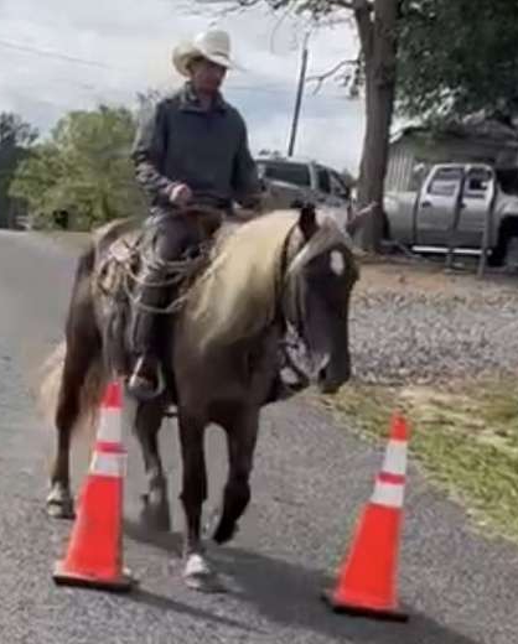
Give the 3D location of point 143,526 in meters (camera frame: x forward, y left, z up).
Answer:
(7.76, 0.57, -1.01)

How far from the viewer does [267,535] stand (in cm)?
799

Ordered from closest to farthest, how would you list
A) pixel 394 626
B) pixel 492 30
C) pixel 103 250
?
pixel 394 626 < pixel 103 250 < pixel 492 30

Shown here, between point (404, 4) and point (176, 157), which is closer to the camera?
point (176, 157)

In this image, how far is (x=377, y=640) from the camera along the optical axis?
632 cm

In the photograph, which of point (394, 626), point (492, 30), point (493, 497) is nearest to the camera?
point (394, 626)

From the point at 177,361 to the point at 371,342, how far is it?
1150cm

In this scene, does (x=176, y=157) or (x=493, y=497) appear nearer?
(x=176, y=157)

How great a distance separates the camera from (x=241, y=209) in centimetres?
752

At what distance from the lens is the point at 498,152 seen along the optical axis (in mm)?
45282

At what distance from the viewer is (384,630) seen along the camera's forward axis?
255 inches

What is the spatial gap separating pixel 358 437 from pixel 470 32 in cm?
1934

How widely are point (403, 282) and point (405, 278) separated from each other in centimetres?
61

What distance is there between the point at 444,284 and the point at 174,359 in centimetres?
1869

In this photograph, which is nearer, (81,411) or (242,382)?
(242,382)

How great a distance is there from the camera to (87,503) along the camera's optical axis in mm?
6639

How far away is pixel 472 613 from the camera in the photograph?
7.00 m

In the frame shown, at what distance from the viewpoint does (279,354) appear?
6639 mm

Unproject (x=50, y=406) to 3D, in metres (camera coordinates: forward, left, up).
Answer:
(8.38, 1.11, -0.45)

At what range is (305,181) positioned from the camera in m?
36.7

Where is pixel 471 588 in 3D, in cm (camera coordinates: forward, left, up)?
(748, -101, -127)

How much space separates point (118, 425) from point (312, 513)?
6.96 ft

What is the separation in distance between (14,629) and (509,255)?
24.5m
